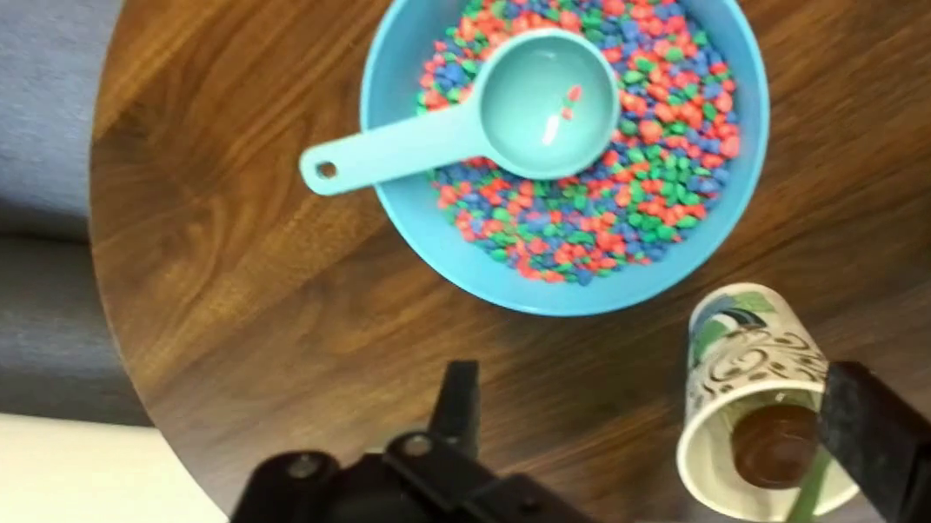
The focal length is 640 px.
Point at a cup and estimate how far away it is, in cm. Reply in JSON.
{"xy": [756, 370], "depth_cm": 29.0}
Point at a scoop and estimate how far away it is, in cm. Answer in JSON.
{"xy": [509, 127], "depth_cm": 28.9}
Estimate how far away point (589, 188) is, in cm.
30.8
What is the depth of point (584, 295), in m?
0.33
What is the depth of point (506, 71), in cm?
27.6
